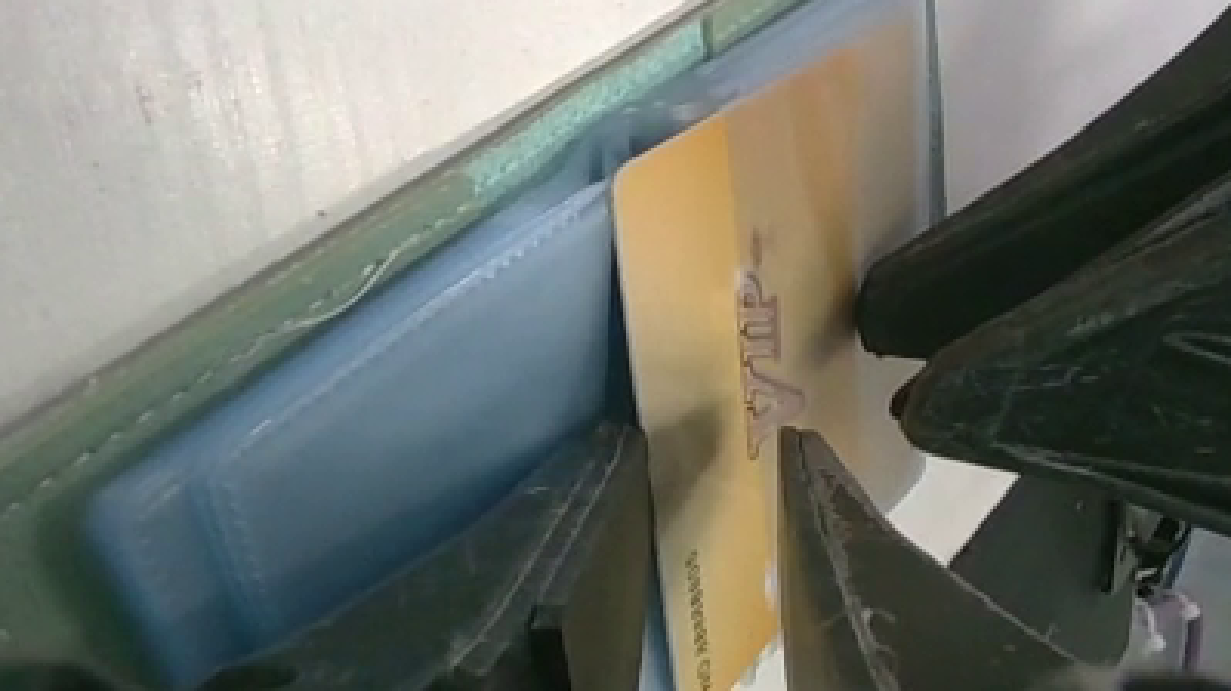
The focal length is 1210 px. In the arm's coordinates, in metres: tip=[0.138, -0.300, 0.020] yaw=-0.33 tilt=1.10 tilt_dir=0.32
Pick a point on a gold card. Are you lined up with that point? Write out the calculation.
Gold card: at (760, 217)
Spot straight below the gripper: (675, 431)
Offset right in the image ≈ 0.019 m
Offset up in the image ≈ 0.024 m
Image right, in the arm's axes = (cos(yaw), sin(yaw)) = (cos(-0.33), sin(-0.33)) = (0.946, -0.324)
Image up, in the arm's axes = (-sin(yaw), cos(yaw)) = (0.324, 0.946)
Move = offset right * image right + offset up * image up = 0.019 * (0.946, -0.324) + 0.024 * (0.324, 0.946) = (0.026, 0.017) m
New position = tip + move = (0.138, -0.300) + (0.026, 0.017) = (0.164, -0.283) m
Distance to move = sqrt(0.026^2 + 0.017^2) = 0.031 m
Lined up (within 0.02 m)? 0.031 >= 0.02, so no
